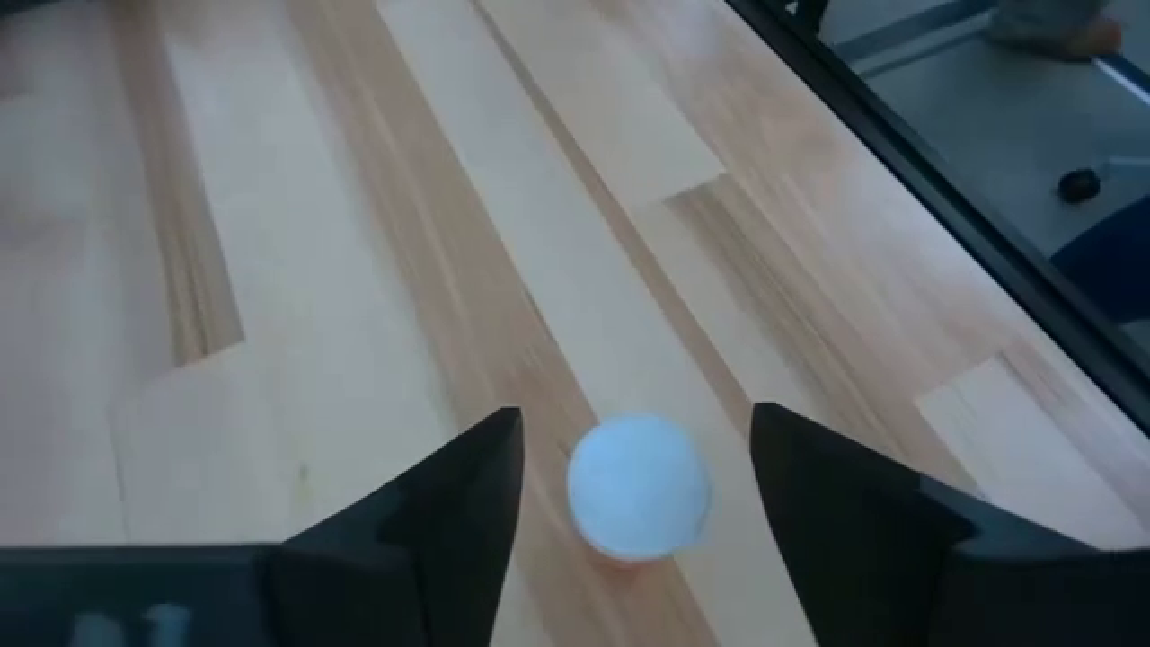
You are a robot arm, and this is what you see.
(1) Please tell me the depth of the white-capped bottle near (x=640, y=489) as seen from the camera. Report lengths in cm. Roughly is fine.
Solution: 11
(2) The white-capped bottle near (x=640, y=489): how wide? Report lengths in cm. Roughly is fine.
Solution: 3
